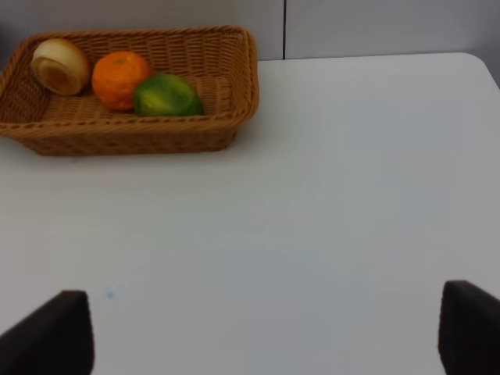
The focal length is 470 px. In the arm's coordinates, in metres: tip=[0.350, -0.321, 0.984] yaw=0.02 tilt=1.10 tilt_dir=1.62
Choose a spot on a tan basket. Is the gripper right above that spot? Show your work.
Tan basket: pixel (133, 137)
Spot straight below the gripper: below the picture
Error right in the picture ≈ -0.142 m
Error up in the picture ≈ 0.319 m
Picture right, in the arm's axes = (cos(yaw), sin(yaw)) = (cos(0.02), sin(0.02)) = (1.000, 0.020)
Picture up, in the arm's axes = (-sin(yaw), cos(yaw)) = (-0.020, 1.000)
Move = error right × picture right + error up × picture up = -0.142 × (1.000, 0.020) + 0.319 × (-0.020, 1.000) = (-0.148, 0.316) m
Goal = tip + move = (0.350, -0.321) + (-0.148, 0.316) = (0.202, -0.005) m
Length of the move = √((-0.148)² + 0.316²) = 0.349 m
Lined up (within 0.02 m)? 0.349 ≥ 0.02, so no
